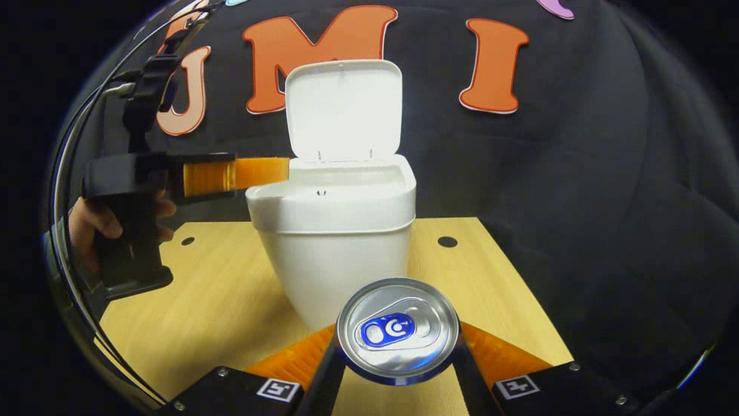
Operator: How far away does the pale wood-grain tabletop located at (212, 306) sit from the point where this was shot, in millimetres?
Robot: 385mm from the camera.
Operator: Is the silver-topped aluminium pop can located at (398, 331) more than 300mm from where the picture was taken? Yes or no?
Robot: No.
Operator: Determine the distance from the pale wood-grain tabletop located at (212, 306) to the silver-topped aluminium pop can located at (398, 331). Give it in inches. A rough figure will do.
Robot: roughly 19in
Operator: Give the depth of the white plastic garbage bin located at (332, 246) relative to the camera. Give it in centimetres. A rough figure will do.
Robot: It's roughly 25cm from the lens.
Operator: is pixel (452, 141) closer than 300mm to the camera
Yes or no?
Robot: No.
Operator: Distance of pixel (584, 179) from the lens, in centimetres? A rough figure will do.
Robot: Roughly 43cm.
